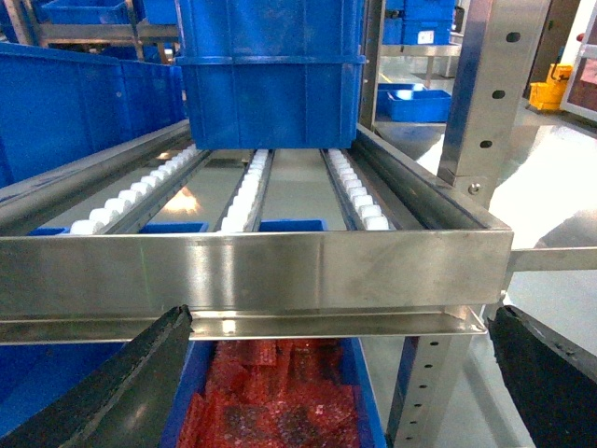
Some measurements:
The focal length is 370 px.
Could you estimate how far the surface at [258, 35] is from the camera? (in inches)
25.9 inches
Could you estimate how far the surface at [123, 411] is from the camera? (in inches)
2.8 inches
Could you estimate how far the surface at [67, 292] is from the camera? (in inches)
11.6 inches
Could you estimate how far the surface at [513, 380] is from the camera? (in inches)
3.6 inches
